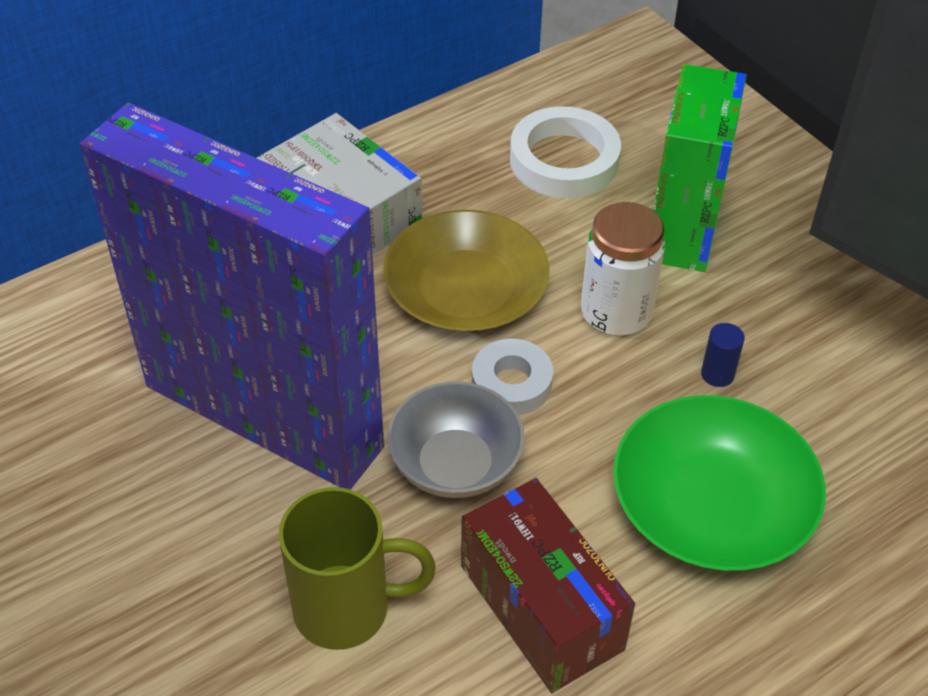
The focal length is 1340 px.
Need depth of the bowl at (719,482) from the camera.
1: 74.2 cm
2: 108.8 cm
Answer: 2: 108.8 cm
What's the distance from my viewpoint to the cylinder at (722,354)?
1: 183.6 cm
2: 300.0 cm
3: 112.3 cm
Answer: 3: 112.3 cm
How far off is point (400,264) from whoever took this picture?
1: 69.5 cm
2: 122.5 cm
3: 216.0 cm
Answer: 2: 122.5 cm
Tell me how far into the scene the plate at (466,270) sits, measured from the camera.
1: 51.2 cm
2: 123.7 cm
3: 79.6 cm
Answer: 2: 123.7 cm
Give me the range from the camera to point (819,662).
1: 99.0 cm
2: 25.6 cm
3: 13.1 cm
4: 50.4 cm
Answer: 1: 99.0 cm
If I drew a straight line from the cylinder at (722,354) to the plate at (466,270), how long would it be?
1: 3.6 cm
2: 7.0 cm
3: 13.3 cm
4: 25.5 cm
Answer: 4: 25.5 cm
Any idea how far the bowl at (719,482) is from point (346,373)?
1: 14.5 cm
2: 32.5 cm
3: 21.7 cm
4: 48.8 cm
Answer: 2: 32.5 cm
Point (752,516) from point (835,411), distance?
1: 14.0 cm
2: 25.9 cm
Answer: 1: 14.0 cm
